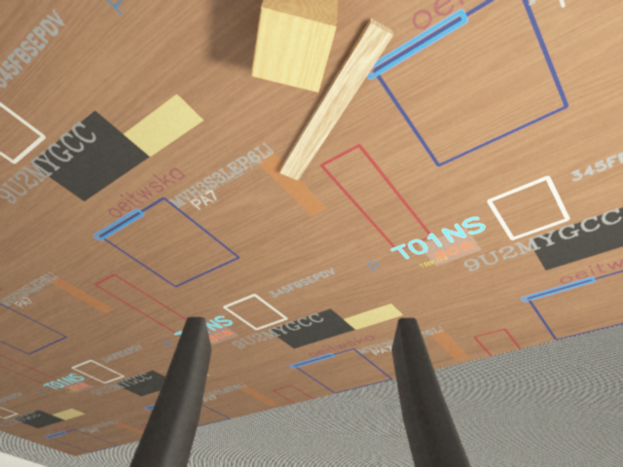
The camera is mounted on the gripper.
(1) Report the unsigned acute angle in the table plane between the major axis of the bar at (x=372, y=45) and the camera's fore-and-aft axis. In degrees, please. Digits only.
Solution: 23
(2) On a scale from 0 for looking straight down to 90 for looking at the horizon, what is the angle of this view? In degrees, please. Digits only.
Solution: 48
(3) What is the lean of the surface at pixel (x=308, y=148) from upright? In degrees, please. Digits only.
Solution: 90
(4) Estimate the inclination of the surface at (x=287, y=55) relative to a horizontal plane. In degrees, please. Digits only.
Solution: 0
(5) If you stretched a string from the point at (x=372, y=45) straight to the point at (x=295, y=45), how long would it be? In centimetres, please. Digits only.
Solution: 7
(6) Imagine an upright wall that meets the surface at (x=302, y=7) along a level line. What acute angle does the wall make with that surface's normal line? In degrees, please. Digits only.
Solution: 90
